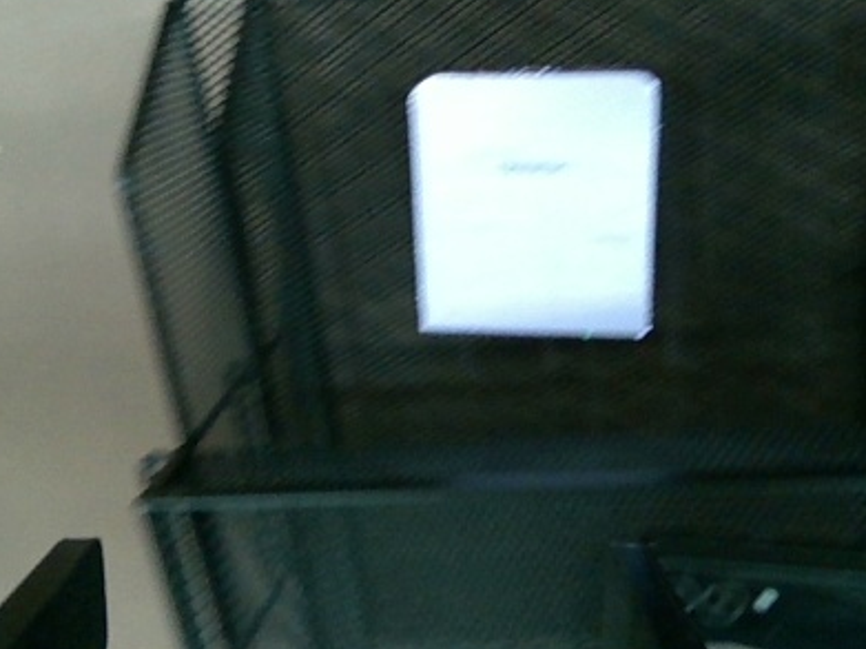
Operator: left or right of the jaws: the pale phone
Robot: right
Operator: Distance of the pale phone from the lens, in mm?
Robot: 264 mm
Operator: Report the pale phone's offset above or below the gripper's aim line in the gripper's own frame. (in mm)
Robot: 63 mm up
